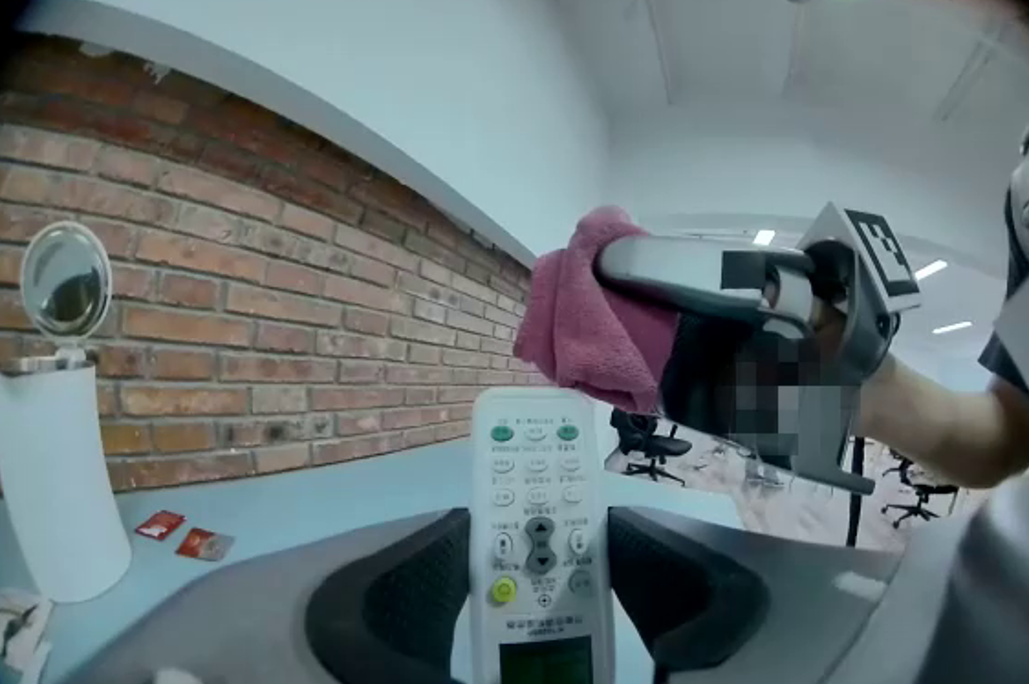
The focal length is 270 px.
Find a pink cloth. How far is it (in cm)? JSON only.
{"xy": [597, 341], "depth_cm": 11.2}
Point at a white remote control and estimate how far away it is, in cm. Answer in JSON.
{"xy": [541, 595], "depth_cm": 7.4}
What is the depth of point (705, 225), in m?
1.486
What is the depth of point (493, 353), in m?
0.994
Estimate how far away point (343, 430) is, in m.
0.530
